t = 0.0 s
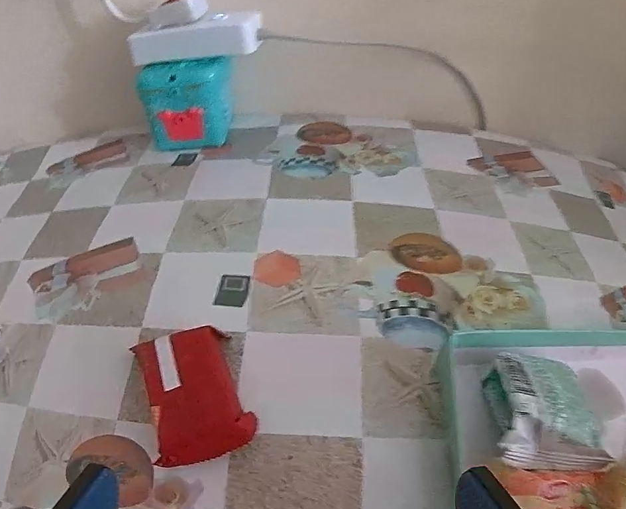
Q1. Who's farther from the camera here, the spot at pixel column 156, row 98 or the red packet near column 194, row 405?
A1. spot at pixel column 156, row 98

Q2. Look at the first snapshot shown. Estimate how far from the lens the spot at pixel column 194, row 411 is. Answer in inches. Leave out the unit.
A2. 6.7

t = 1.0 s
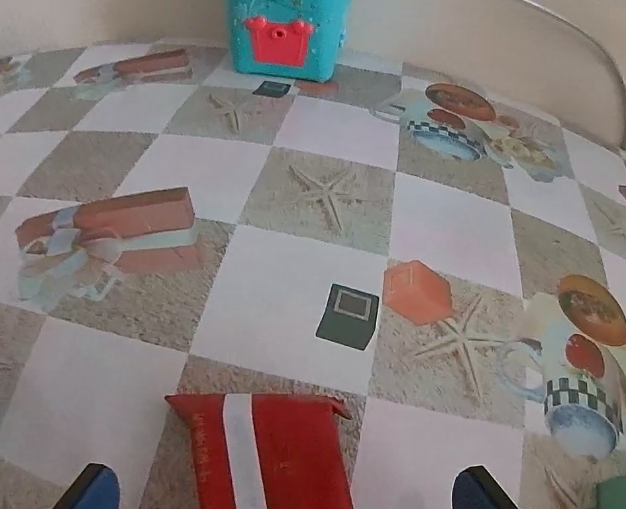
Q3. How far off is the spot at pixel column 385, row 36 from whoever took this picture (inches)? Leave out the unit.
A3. 11.6

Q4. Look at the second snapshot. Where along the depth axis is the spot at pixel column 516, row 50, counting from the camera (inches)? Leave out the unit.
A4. 10.8

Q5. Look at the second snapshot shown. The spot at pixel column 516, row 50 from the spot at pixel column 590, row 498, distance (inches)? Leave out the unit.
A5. 12.2

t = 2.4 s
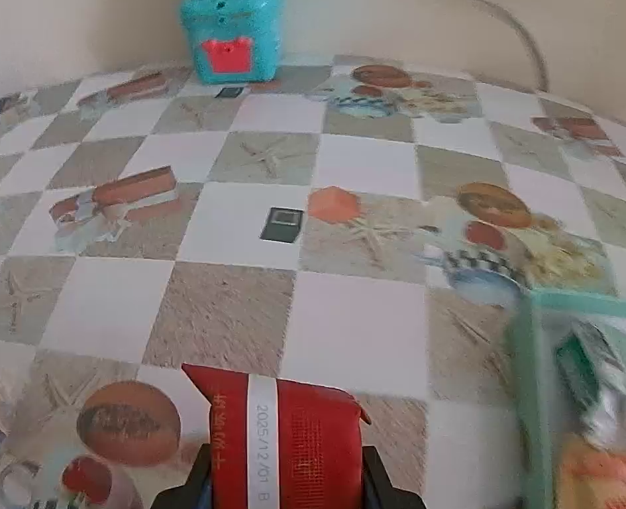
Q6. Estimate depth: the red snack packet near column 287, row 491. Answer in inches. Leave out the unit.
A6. 3.5

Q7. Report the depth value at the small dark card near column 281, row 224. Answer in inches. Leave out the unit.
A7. 9.0

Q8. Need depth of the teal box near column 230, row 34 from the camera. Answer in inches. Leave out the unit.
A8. 11.9

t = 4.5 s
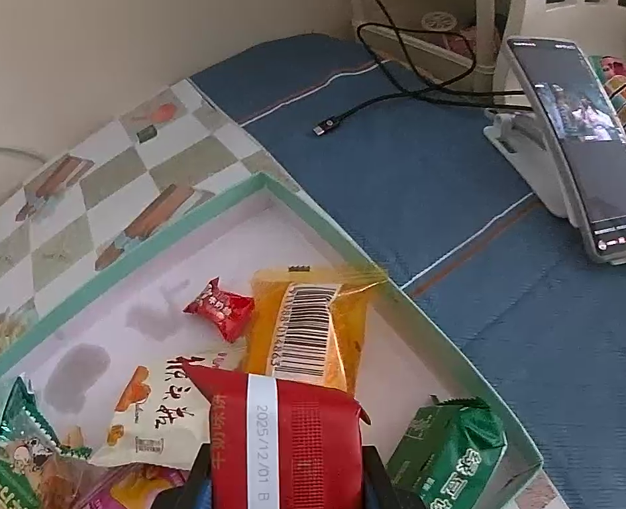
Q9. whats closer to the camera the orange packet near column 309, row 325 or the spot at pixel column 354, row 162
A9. orange packet near column 309, row 325

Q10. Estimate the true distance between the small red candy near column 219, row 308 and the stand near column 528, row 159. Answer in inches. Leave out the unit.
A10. 9.9

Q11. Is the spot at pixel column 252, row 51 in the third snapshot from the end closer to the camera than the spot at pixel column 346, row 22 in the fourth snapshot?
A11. Yes

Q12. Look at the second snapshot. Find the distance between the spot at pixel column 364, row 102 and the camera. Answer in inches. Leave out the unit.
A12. 10.1

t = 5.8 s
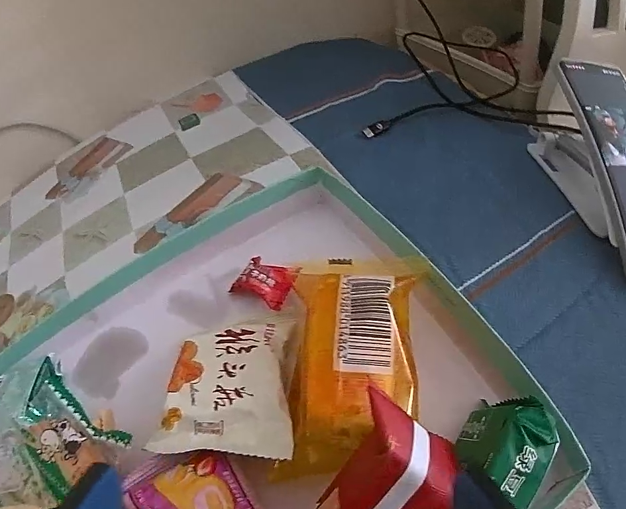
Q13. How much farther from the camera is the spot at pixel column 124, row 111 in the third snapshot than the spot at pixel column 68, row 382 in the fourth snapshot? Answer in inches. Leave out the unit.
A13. 4.2

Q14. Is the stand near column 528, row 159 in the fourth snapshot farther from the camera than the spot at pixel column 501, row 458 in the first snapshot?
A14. Yes

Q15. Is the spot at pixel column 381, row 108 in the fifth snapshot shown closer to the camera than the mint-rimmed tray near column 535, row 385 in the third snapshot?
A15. No

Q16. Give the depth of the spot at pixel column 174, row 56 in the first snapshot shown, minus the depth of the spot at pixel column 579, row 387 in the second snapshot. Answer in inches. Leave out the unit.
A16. 6.7

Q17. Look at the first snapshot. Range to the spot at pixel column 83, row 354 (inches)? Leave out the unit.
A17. 8.6

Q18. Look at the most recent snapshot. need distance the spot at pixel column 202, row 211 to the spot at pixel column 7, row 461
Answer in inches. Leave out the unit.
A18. 8.4

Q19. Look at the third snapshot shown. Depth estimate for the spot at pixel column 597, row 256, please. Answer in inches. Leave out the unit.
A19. 8.8

